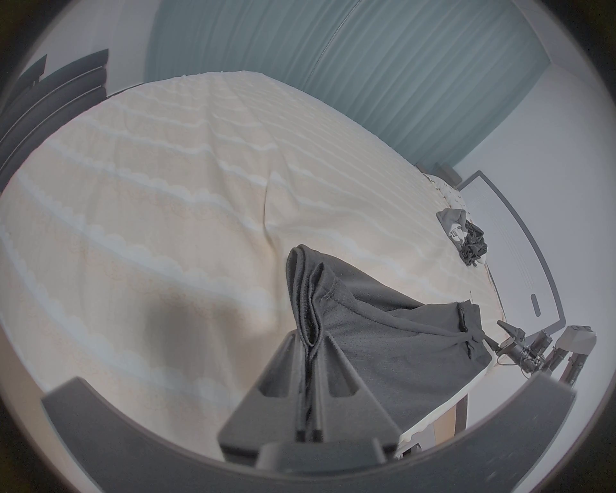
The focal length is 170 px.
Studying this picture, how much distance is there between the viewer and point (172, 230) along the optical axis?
0.12m

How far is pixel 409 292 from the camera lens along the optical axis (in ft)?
0.77

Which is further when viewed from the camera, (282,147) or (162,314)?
(282,147)

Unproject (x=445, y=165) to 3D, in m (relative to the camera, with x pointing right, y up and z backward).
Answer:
(1.536, 0.903, -1.408)

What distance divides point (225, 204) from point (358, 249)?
174 millimetres

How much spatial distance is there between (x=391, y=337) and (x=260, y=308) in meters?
0.15

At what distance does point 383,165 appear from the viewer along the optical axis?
1.915 feet

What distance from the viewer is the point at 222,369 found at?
90 mm

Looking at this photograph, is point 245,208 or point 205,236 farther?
point 245,208

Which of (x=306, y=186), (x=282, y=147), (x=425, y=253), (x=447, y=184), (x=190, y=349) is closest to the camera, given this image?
(x=190, y=349)

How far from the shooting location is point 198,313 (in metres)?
0.10

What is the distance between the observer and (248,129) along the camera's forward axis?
10.18 inches

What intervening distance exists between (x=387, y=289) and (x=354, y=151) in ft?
1.55

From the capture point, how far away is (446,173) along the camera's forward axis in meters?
1.36

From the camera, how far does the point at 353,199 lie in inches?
11.59

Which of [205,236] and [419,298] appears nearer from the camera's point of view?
[205,236]

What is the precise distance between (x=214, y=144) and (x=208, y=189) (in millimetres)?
97

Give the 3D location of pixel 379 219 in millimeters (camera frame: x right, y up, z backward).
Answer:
(140, 54, -304)

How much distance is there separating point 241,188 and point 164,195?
8.3cm

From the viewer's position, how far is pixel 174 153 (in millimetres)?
156

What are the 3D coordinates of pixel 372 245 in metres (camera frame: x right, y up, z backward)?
(0.099, 0.002, -0.244)

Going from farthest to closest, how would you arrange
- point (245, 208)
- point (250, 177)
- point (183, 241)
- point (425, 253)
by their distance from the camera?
1. point (425, 253)
2. point (250, 177)
3. point (245, 208)
4. point (183, 241)

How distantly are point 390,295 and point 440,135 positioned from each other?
1.95 m
